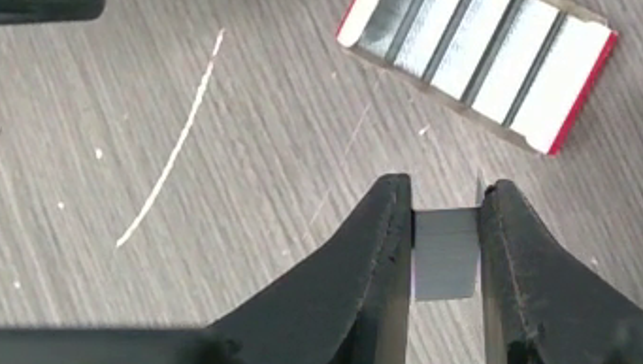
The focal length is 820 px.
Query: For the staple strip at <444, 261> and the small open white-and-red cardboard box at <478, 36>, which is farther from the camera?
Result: When the staple strip at <444, 261> and the small open white-and-red cardboard box at <478, 36> are compared by camera distance, the farther is the small open white-and-red cardboard box.
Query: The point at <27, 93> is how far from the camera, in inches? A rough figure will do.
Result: Looking through the camera, the point at <27, 93> is about 12 in away.
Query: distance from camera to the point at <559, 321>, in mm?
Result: Relative to the camera, the point at <559, 321> sits at a depth of 80 mm.
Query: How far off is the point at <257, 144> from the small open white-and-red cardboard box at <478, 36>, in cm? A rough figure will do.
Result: In the real scene, the small open white-and-red cardboard box at <478, 36> and the point at <257, 144> are separated by 8 cm, point to point.
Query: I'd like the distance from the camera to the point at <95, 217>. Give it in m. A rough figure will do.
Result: From the viewpoint of this photo, the point at <95, 217> is 0.29 m away.
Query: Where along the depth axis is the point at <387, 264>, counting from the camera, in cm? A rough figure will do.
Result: From where the picture was taken, the point at <387, 264> is about 10 cm away.
